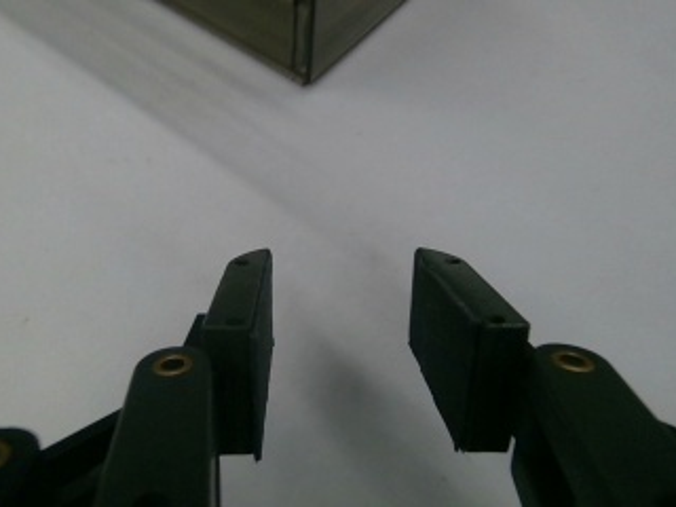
Say the depth of the spot at pixel (467, 231). I need it in inches. Answer: around 6.2 inches
does the spot at pixel (474, 47) sit closer to the lens than the spot at pixel (34, 292) does
Reply YES or NO. Answer: NO
From this vantage point, how far off is the spot at pixel (203, 146)? I need it in inches. Answer: around 6.4 inches
does the spot at pixel (74, 389) sit further than 3 inches away from the lens
Reply YES or NO. Answer: YES
Where along the depth axis is the spot at pixel (611, 28), counting from the camera? I need it in inches. Answer: around 8.6 inches
Estimate the true distance between the spot at pixel (474, 47) and the spot at pixel (467, 231). I need it in inches. Answer: around 3.7 inches
